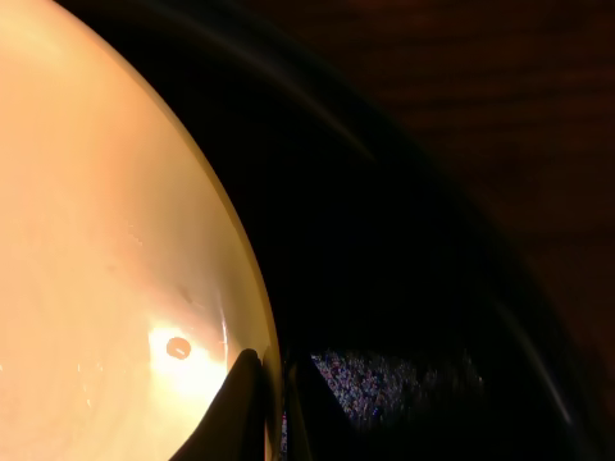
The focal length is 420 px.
The range from the camera to point 113,295 is 0.103 metres.
The z-distance from the camera to point 351,122 is 0.092 metres.
The 3D distance between point 181,243 and point 113,295 comes to 0.024 metres.
The estimated depth of point 181,243 from the camera is 0.101 metres.
A string stretched from point 566,160 to point 351,122 would measure 0.049 metres.
The direct distance between point 282,401 and point 474,60 works out to 0.085 metres.
